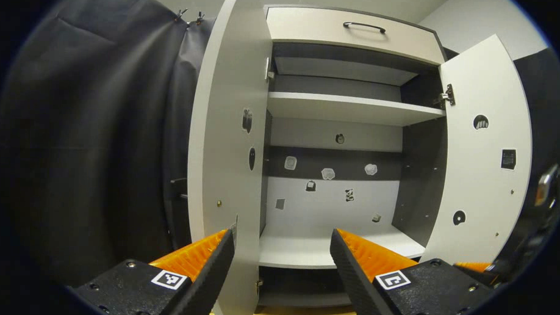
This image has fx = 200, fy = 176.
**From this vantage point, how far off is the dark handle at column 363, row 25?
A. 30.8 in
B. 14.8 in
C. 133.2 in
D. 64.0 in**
B

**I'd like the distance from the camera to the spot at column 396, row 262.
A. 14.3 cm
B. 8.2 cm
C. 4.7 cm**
B

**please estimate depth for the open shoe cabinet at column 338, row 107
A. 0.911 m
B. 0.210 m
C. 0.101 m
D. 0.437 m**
D

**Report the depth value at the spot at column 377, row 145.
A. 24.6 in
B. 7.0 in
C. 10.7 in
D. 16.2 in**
A

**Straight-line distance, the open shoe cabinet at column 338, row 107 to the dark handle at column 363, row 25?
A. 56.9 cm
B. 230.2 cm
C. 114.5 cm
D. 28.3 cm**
D

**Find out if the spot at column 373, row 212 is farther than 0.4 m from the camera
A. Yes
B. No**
A

